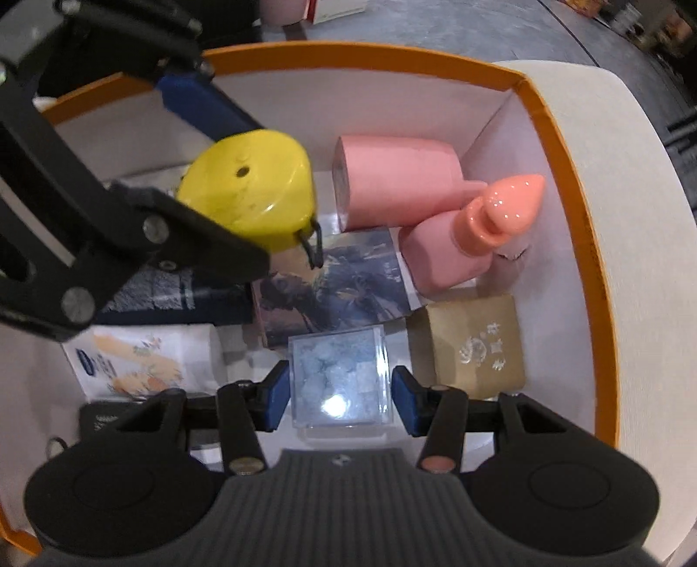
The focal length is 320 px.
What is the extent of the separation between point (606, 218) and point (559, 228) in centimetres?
8.0

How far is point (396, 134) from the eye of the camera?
0.162 meters

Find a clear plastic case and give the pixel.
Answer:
(340, 374)

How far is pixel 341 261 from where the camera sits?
17.2cm

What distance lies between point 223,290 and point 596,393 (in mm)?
187

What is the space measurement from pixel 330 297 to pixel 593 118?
23.2 centimetres

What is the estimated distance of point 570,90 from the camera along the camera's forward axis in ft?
0.550

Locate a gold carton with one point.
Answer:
[475, 345]

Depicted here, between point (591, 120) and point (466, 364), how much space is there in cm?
20.3

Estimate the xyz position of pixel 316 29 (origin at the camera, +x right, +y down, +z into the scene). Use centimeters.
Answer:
(-9.8, -76.9, 70.5)

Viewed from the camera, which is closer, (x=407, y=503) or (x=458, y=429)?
(x=407, y=503)

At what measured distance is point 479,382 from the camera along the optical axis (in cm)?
15.0

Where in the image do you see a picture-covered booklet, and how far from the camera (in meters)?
(334, 283), 0.169 meters

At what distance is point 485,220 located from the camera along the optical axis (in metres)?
0.120

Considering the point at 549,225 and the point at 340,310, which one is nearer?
the point at 549,225

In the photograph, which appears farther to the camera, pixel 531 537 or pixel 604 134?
pixel 604 134

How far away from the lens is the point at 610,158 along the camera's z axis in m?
0.158

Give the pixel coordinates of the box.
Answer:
(563,144)

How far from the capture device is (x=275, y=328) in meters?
0.162

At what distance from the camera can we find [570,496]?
0.040 meters

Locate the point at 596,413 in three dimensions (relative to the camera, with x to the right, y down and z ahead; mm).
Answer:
(107, 51, 105)

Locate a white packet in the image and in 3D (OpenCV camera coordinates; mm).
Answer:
(140, 363), at (-114, 37, 147)
